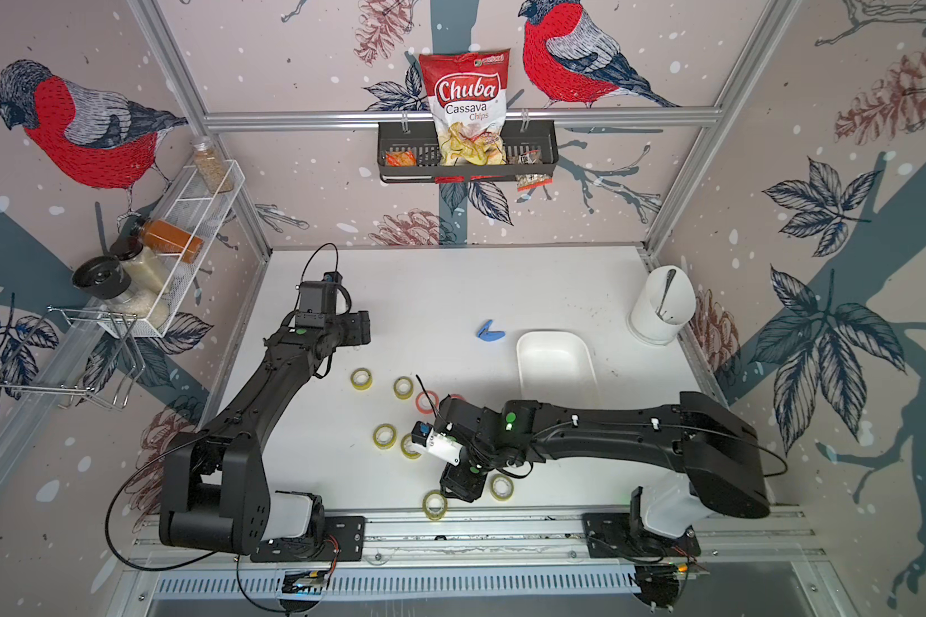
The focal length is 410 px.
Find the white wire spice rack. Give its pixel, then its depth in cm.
(184, 232), 74.9 cm
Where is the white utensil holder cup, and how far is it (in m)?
(663, 306), 0.976 m
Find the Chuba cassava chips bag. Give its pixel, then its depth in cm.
(466, 91), 81.7 cm
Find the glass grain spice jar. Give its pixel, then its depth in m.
(213, 172), 0.866 m
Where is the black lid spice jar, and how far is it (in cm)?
(103, 277), 59.0 cm
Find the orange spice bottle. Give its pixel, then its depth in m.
(168, 238), 0.731 m
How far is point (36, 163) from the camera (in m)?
0.597
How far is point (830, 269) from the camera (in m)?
0.706
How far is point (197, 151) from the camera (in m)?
0.849
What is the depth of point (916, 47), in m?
0.571
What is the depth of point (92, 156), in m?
0.679
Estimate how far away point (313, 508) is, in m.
0.658
